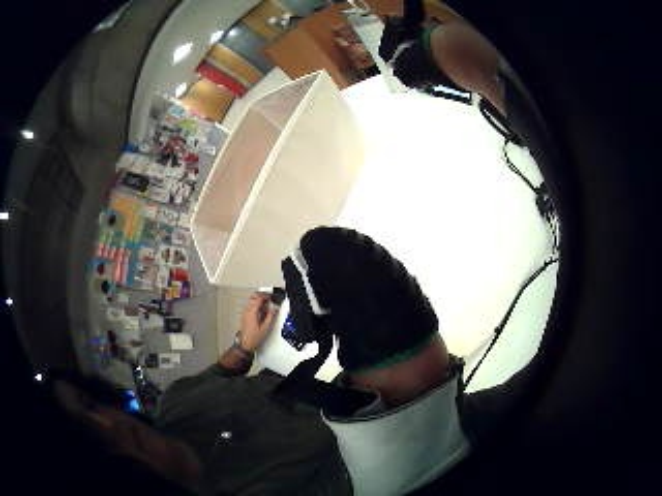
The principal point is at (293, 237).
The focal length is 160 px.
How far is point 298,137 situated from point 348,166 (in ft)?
0.46

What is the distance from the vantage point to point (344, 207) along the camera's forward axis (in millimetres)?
340

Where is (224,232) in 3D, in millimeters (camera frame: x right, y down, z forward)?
(-203, -14, 447)

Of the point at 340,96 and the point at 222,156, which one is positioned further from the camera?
the point at 222,156

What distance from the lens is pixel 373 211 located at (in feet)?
0.97

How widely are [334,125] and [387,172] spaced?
15.0 centimetres

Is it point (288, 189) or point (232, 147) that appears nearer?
point (288, 189)

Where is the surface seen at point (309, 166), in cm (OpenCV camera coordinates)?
(2.5, -11.2, 24.0)

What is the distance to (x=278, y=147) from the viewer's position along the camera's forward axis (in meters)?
0.20

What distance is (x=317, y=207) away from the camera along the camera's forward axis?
28.9 centimetres

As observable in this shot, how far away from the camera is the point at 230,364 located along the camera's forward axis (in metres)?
0.35

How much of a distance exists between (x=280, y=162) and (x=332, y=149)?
0.11 metres

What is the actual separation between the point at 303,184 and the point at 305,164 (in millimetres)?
32

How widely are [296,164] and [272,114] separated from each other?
11.43 inches

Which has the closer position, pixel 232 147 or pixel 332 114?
pixel 332 114

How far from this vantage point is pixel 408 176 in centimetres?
26.1

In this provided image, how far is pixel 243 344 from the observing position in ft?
1.21

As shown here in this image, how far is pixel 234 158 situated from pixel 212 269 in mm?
315

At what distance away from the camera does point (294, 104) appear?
0.30m

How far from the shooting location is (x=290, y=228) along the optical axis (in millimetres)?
267

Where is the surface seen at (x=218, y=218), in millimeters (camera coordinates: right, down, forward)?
(-216, -55, 431)
